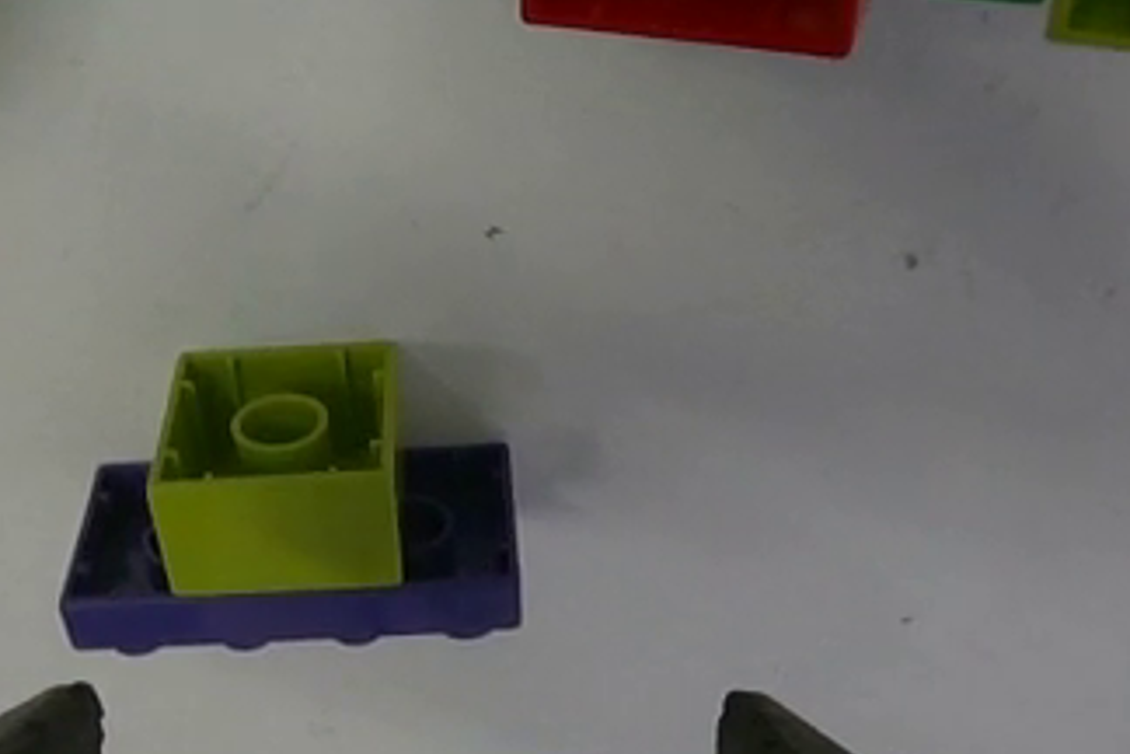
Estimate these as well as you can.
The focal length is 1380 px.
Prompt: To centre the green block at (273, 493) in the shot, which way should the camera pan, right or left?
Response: left

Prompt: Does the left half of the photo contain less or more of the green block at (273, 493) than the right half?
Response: more

